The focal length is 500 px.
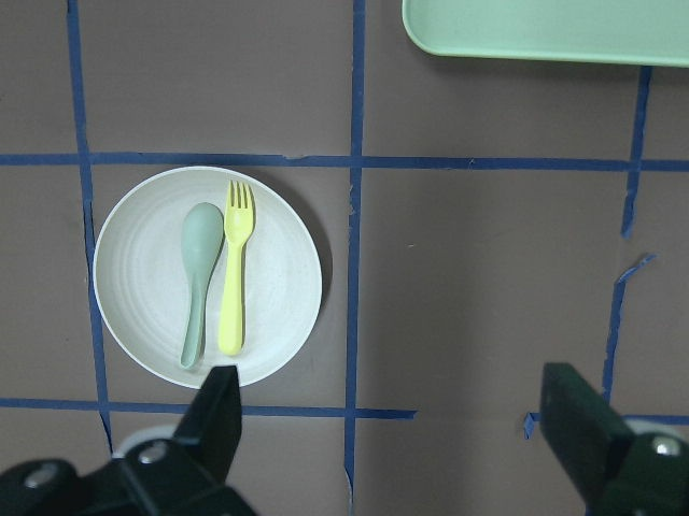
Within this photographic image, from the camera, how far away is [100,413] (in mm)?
488

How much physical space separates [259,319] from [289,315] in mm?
27

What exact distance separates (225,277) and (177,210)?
73 mm

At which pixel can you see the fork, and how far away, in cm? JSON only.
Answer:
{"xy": [231, 268], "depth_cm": 44.0}

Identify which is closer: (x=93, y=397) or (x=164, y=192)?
(x=164, y=192)

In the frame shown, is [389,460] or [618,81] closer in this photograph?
[618,81]

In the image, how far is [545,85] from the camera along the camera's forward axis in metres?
0.42

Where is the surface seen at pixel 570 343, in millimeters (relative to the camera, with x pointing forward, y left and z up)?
(464, -200, -81)

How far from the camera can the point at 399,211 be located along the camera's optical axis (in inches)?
17.46

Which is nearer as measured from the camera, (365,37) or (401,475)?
(365,37)

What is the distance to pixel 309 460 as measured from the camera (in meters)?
0.49

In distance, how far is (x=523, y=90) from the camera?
421 millimetres

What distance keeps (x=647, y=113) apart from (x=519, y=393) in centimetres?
27.2

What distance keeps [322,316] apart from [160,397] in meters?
0.18

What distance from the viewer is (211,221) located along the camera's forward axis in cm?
44.0

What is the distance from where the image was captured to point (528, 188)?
17.21 inches

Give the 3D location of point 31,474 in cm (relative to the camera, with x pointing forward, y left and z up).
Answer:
(9.2, 5.9, -4.0)

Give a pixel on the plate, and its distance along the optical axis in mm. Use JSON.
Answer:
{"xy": [140, 280], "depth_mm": 454}

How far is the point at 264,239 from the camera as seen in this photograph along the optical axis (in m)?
0.45
